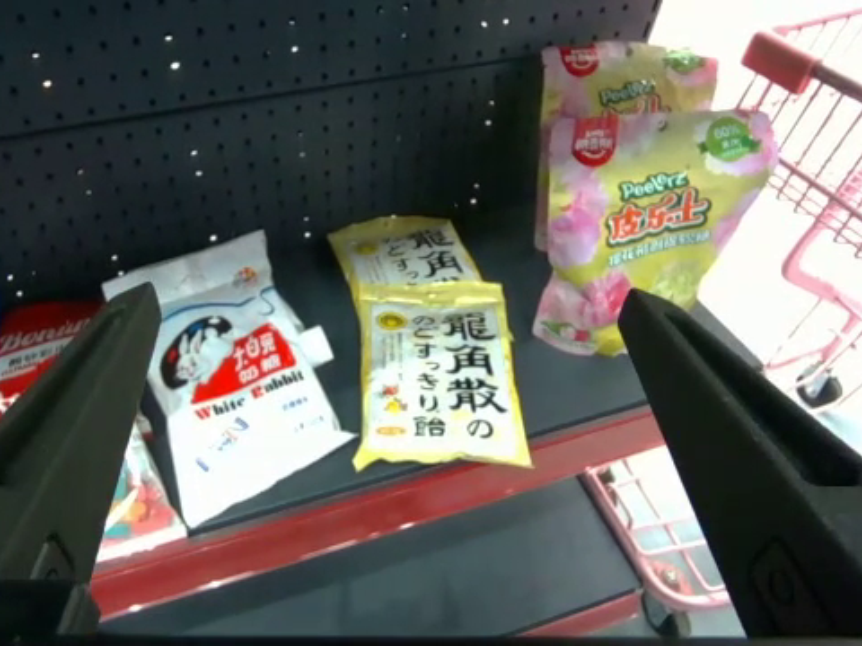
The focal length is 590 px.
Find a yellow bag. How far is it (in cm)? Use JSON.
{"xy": [440, 392], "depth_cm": 46.9}
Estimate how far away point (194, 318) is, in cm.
48.7
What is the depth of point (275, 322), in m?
0.49
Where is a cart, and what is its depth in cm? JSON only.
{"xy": [846, 178], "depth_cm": 44.3}
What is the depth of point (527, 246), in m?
0.62
